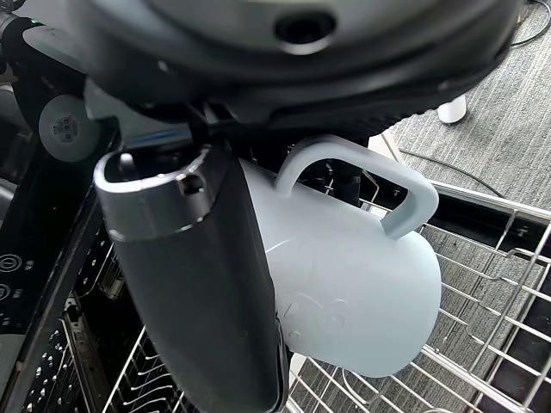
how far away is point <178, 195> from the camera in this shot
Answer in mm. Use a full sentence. Measured from the camera, point <178, 195> is 54 millimeters away.
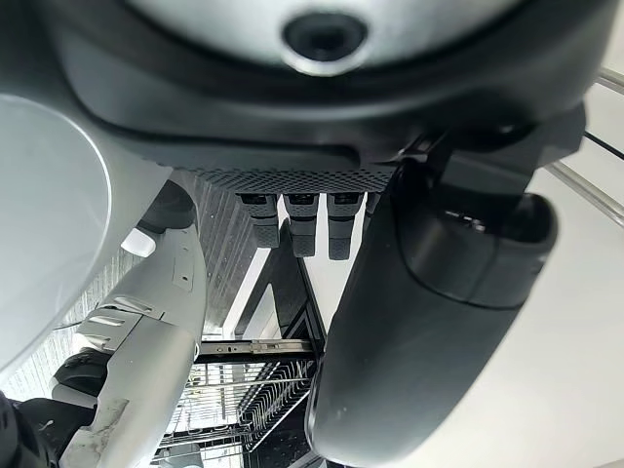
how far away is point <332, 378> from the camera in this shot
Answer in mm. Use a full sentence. Measured from the camera, point <332, 378> is 82 millimeters away.
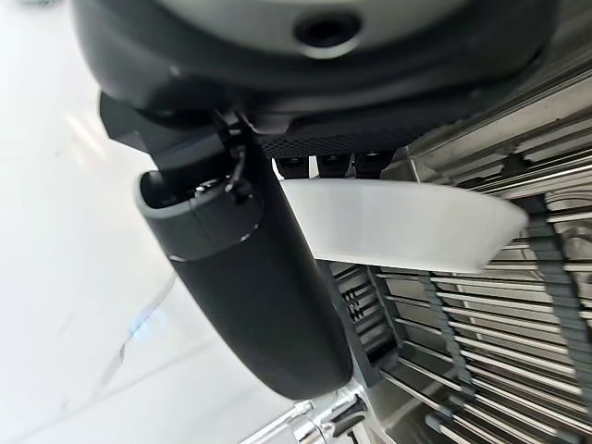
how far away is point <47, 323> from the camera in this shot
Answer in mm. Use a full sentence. Measured from the camera, point <47, 323> is 361 millimeters away.
